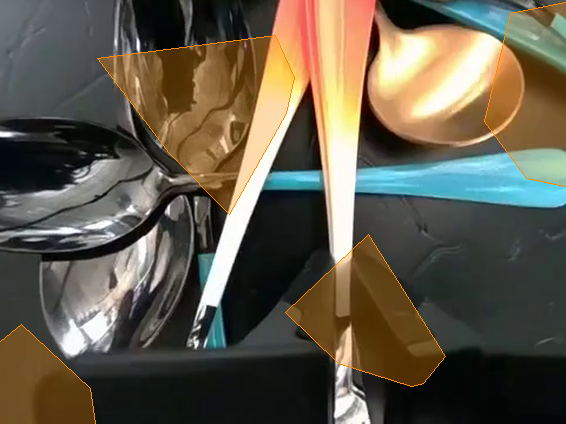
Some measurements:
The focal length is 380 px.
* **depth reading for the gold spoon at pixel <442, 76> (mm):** 110
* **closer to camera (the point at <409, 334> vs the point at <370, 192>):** point at <409, 334>
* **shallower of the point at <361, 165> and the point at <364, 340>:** point at <364, 340>
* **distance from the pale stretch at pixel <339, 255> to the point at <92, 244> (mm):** 64
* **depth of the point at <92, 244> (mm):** 101
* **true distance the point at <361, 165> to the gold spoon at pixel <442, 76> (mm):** 35
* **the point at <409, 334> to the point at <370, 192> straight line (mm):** 59
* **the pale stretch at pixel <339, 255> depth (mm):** 98
